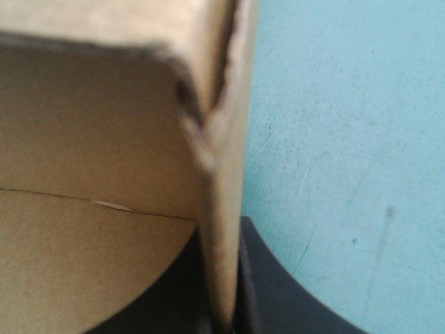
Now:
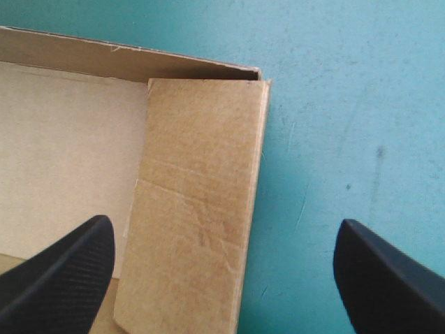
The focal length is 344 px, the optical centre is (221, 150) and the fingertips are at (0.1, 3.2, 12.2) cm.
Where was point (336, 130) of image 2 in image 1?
[348, 182]
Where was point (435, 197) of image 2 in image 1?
[441, 267]
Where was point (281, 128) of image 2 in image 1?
[295, 170]
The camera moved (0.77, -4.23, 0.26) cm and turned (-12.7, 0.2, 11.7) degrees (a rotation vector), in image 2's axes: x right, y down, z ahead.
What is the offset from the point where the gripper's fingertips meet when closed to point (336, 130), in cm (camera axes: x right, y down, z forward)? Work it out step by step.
Same point in image 1: (348, 182)
Lens distortion: small
Without the rotation = (348, 182) rotated by (12.7, -0.2, -11.7) degrees = (344, 79)
Disparity in y = 79 - 130 = -51 px
Pixels from centre = 79 - 150 = -71 px
Depth = (focal length * move down - pixels from centre * move ahead) / disparity = (344 * (-4.23) - (-71) * 0.26) / (-51) = (-1455.12 - (-18.46)) / (-51) = -1436.66 / (-51) = 28.2 cm
Right of the camera = (x - centre x) * depth / focal length = (336 - 221) * 28.2 / 344 = 9.4 cm
Down from the camera = (y - centre y) * depth / focal length = (130 - 150) * 28.2 / 344 = -1.6 cm
Offset = (right, down, depth) - fingertips = (9.4, -1.6, 28.2) - (0.1, 3.2, 12.2) = (9.3, -4.8, 16.0) cm
Between the fingers? no
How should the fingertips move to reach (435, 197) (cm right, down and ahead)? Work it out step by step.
Same point in image 1: (441, 267)
Lens distortion: small
Without the rotation = (441, 267) rotated by (12.7, -0.2, -11.7) degrees = (443, 143)
Disparity in y = 143 - 197 = -54 px
Pixels from centre = 143 - 150 = -7 px
Depth = (focal length * move down - pixels from centre * move ahead) / disparity = (344 * (-4.23) - (-7) * 0.26) / (-54) = (-1455.12 - (-1.82)) / (-54) = -1453.3 / (-54) = 26.9 cm
Right of the camera ~ 16.5 cm
Down from the camera ~ 3.6 cm
Offset = (right, down, depth) - fingertips = (16.5, 3.6, 26.9) - (0.1, 3.2, 12.2) = (16.4, 0.4, 14.7) cm
Between the fingers? no
